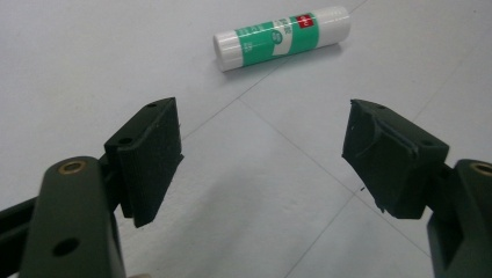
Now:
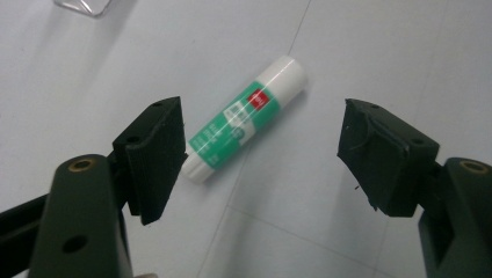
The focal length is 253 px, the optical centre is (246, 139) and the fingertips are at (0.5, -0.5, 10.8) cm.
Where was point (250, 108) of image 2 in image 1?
[295, 25]
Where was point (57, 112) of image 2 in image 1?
out of view
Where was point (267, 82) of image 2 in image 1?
[317, 14]
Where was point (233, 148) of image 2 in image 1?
[266, 51]
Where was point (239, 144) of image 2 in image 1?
[272, 50]
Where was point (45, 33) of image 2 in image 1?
out of view
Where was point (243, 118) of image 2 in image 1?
[286, 28]
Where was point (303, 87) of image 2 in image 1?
[340, 40]
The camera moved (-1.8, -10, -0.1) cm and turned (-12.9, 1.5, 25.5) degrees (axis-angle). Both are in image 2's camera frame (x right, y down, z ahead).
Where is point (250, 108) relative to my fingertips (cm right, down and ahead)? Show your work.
Same point in image 1: (295, 25)
Lens distortion: small
With the camera's turn undone = (295, 25) rotated by (12.9, -1.5, -25.5) degrees = (220, -61)
Disparity in y = -61 - 108 = -169 px
Pixels from centre = -61 - 139 = -200 px
Depth = (focal length * move down - pixels from centre * move ahead) / disparity = (253 * (-10) - (-200) * (-0.1)) / (-169) = (-2530 - 20) / (-169) = -2550 / (-169) = 15.1 cm
Right of the camera = (x - centre x) * depth / focal length = (250 - 246) * 15.1 / 253 = 0.2 cm
Down from the camera = (y - centre y) * depth / focal length = (108 - 139) * 15.1 / 253 = -1.9 cm
Offset = (right, down, depth) - fingertips = (0.2, -1.9, 15.1) - (0.5, -0.5, 10.8) = (-0.3, -1.4, 4.3) cm
Would the fingertips close on that exact spot? no
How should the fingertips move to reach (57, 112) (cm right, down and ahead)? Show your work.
Same point in image 1: out of view, so can't triangulate
Depth by eye ≈ 19.5 cm
Right of the camera = (x - centre x) * depth / focal length = (57 - 246) * 19.5 / 253 = -14.6 cm
Down from the camera = (y - centre y) * depth / focal length = (112 - 139) * 19.5 / 253 = -2.1 cm
Offset = (right, down, depth) - fingertips = (-14.6, -2.1, 19.5) - (0.5, -0.5, 10.8) = (-15.1, -1.6, 8.7) cm
Would the fingertips close on that exact spot? no
